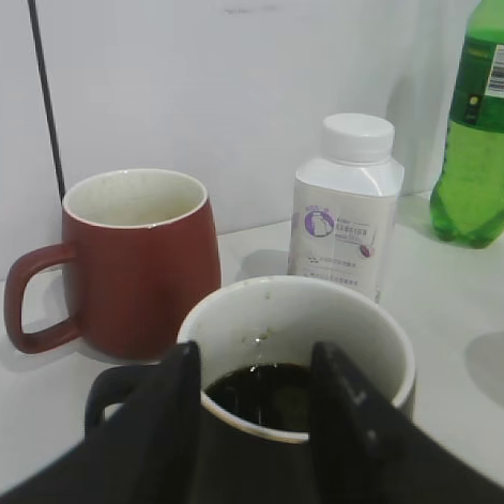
Splitting the photo down the middle, which half would be safe to throw away if the cup is needed, right or left?
A: right
B: left
Answer: A
Suppose a robot drags the cup a little to the left. Relative to the image, is that toward the centre or away from the centre?
A: toward the centre
B: away from the centre
Answer: B
